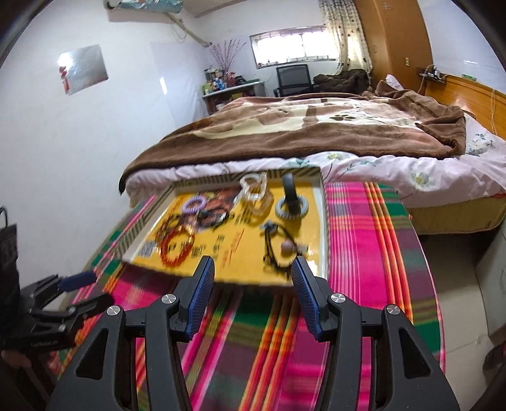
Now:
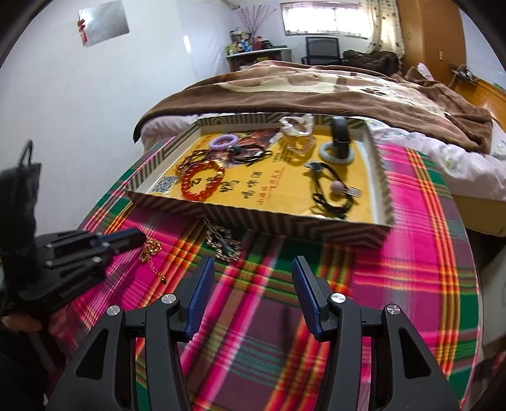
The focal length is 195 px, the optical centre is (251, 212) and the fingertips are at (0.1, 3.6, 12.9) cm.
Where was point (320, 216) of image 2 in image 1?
[270, 276]
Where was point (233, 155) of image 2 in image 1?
[202, 219]
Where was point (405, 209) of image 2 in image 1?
[355, 253]
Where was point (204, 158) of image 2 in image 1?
[178, 223]
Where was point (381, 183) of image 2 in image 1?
[328, 236]
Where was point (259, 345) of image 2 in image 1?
[226, 379]
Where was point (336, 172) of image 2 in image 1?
[287, 230]
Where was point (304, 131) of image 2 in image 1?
[259, 192]
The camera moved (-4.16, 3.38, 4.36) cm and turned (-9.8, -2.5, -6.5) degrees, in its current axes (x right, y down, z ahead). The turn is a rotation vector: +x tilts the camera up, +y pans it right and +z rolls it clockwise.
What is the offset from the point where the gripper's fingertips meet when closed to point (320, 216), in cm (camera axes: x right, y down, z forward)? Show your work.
Match in image 1: (270, 276)
Lens distortion: small
With the camera's turn undone = (270, 276) rotated by (9.8, 2.5, 6.5) degrees = (272, 243)
Disparity in x = 272 - 320 = -48 px
Pixels from centre = 272 - 251 = 21 px
Depth = (focal length · move right - pixels from centre · move ahead) / disparity = (195 · (-4.16) - 21 · 4.36) / (-48) = (-811.2 - 91.56) / (-48) = -902.76 / (-48) = 18.8 cm
Right of the camera ≈ 7.0 cm
Down from the camera ≈ 0.4 cm
Offset = (right, down, depth) - fingertips = (7.0, 0.4, 18.8) - (0.1, 3.6, 12.9) = (6.9, -3.2, 5.9) cm
If I closed now, would that point be between the fingertips? no
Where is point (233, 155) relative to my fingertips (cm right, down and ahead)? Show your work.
Match in image 1: (202, 219)
Lens distortion: too large to triangulate
Depth by eye ≈ 29.1 cm
Right of the camera ≈ -2.7 cm
Down from the camera ≈ -8.7 cm
Offset = (right, down, depth) - fingertips = (-2.7, -8.7, 29.1) - (0.1, 3.6, 12.9) = (-2.8, -12.3, 16.2) cm
If I closed now, would that point be between the fingertips? no
